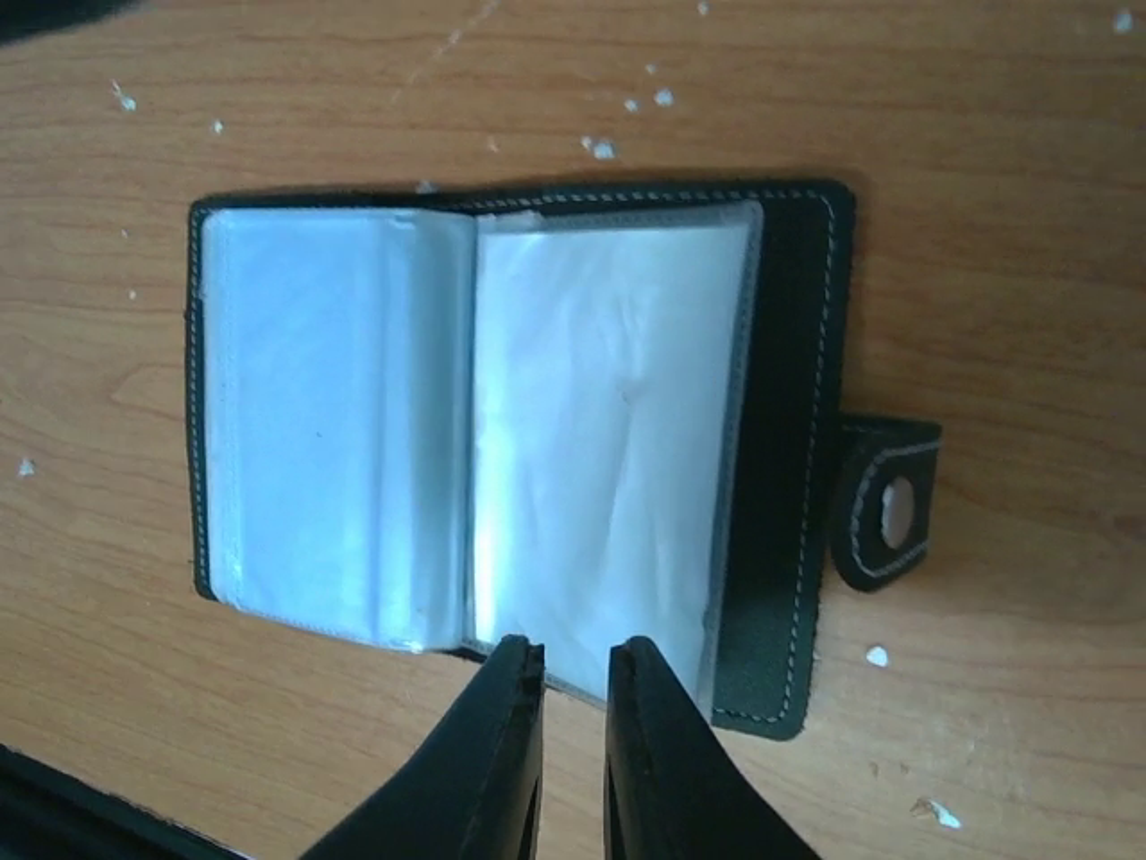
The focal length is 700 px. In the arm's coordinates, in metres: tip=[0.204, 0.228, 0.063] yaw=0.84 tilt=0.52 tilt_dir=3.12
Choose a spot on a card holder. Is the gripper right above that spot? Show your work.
Card holder: at (539, 412)
Going straight down, the gripper lands at: (656, 581)
Offset right in the image ≈ -0.025 m
Offset up in the image ≈ 0.031 m
Image right, in the arm's axes = (cos(yaw), sin(yaw)) = (cos(0.84), sin(0.84)) = (0.667, 0.745)
Image up, in the arm's axes = (-sin(yaw), cos(yaw)) = (-0.745, 0.667)
Move = offset right × image right + offset up × image up = -0.025 × (0.667, 0.745) + 0.031 × (-0.745, 0.667) = (-0.040, 0.002) m
New position = tip + move = (0.204, 0.228) + (-0.040, 0.002) = (0.164, 0.230) m
Length of the move = √((-0.040)² + 0.002²) = 0.040 m
Lined up (within 0.02 m)? 0.040 ≥ 0.02, so no
